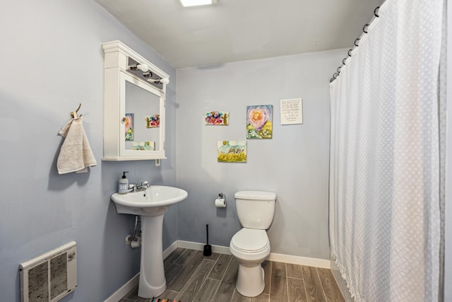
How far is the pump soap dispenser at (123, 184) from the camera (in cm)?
155.3
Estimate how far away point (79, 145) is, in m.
1.17
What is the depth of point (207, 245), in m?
2.28
